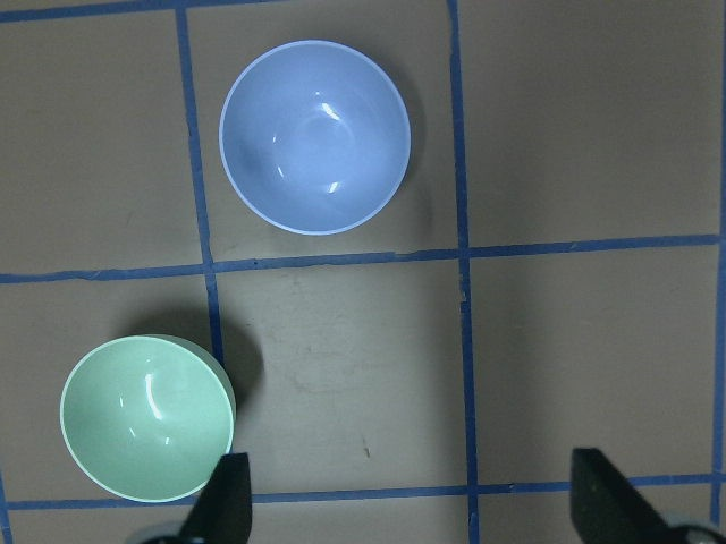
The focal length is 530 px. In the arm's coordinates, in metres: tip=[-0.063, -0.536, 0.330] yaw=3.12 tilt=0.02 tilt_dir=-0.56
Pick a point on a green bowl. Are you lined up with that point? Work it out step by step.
Green bowl: at (148, 419)
Spot straight below the gripper: (388, 297)
Error right in the image ≈ -0.235 m
Error up in the image ≈ -0.115 m
Image right, in the arm's axes = (cos(yaw), sin(yaw)) = (cos(3.12), sin(3.12)) = (-1.000, 0.022)
Image up, in the arm's axes = (-sin(yaw), cos(yaw)) = (-0.022, -1.000)
Move = error right × image right + error up × image up = -0.235 × (-1.000, 0.022) + (-0.115) × (-0.022, -1.000) = (0.238, 0.110) m
New position = tip + move = (-0.063, -0.536) + (0.238, 0.110) = (0.175, -0.426) m
Distance to move = √(0.238² + 0.110²) = 0.262 m
Lined up (within 0.02 m)? 0.262 ≥ 0.02, so no
